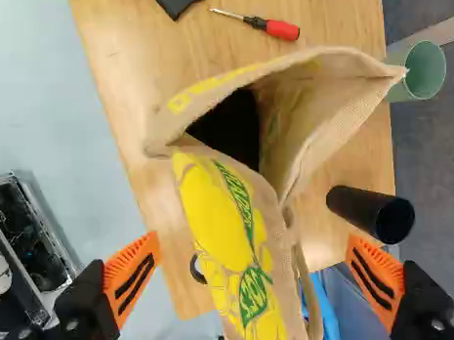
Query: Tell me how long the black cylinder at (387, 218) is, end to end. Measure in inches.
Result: 6.6 inches
